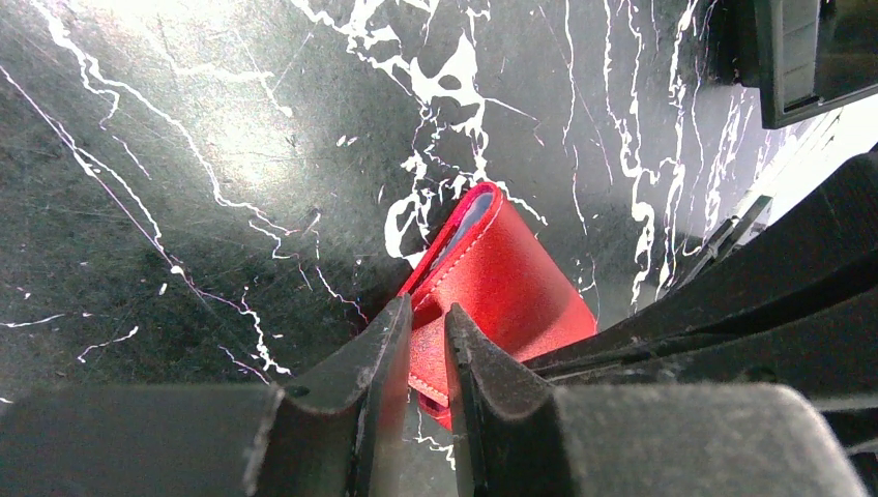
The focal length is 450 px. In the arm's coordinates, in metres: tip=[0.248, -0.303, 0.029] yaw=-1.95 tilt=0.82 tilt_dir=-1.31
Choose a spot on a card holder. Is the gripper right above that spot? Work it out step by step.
Card holder: pixel (507, 285)
Where the gripper would land: (417, 302)
Gap right in the picture ≈ 0.036 m
Gap up in the picture ≈ -0.003 m
Picture right, in the arm's axes = (cos(yaw), sin(yaw)) = (cos(-1.95), sin(-1.95)) = (-0.370, -0.929)
Picture up, in the arm's axes = (-sin(yaw), cos(yaw)) = (0.929, -0.370)
Move = gap right * picture right + gap up * picture up = 0.036 * (-0.370, -0.929) + (-0.003) * (0.929, -0.370) = (-0.016, -0.032) m
New position = tip + move = (0.248, -0.303) + (-0.016, -0.032) = (0.232, -0.335) m
Length of the move = sqrt((-0.016)^2 + (-0.032)^2) = 0.036 m
Lined up (within 0.02 m)? 0.036 >= 0.02, so no
